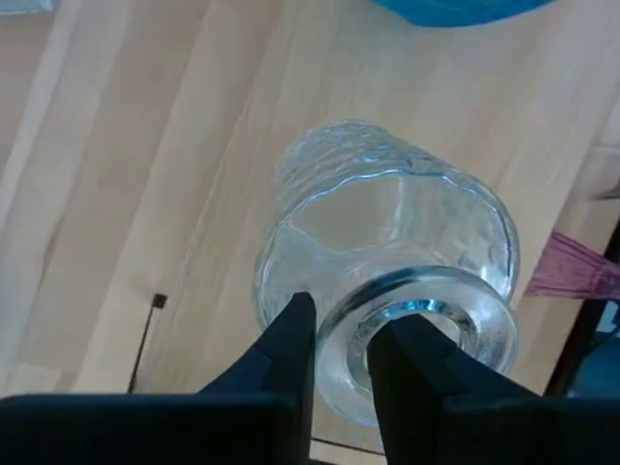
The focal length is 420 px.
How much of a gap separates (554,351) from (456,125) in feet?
1.175

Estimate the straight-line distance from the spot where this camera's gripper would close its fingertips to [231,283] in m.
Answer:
0.105

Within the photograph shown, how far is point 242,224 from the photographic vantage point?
202 mm

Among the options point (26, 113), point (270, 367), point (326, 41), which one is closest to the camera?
point (270, 367)

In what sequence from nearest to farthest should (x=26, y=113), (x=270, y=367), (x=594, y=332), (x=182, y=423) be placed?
(x=182, y=423)
(x=270, y=367)
(x=26, y=113)
(x=594, y=332)

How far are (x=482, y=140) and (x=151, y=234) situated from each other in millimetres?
247

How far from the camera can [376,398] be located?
88 mm

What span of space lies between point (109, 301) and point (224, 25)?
0.774 ft

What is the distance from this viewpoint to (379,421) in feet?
0.284

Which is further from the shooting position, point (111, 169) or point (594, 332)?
point (594, 332)

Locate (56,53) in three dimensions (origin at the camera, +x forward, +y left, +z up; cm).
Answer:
(29.3, 18.2, 12.8)

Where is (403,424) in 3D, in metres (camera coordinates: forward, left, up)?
(0.073, -0.016, -0.034)

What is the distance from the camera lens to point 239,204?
0.200m

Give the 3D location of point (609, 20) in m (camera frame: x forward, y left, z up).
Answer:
(0.242, -0.171, 0.121)

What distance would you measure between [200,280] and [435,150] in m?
0.139

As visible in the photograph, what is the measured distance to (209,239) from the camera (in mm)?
199

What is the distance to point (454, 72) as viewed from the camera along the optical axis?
0.221 m

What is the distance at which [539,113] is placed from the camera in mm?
239

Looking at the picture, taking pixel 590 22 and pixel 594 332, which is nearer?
pixel 590 22

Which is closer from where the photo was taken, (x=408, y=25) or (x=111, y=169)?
(x=408, y=25)

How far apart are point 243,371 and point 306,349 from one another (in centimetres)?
1.3

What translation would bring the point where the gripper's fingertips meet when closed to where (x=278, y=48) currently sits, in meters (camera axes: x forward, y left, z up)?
(0.085, 0.022, 0.106)

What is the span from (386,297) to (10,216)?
1.038 ft

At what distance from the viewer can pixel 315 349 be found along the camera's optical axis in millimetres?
84

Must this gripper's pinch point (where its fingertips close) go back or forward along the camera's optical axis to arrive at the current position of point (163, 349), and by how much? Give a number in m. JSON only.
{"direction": "forward", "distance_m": 0.090}

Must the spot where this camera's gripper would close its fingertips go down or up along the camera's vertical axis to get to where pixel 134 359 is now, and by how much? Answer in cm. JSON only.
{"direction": "down", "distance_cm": 8.5}

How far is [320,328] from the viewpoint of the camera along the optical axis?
9.6cm
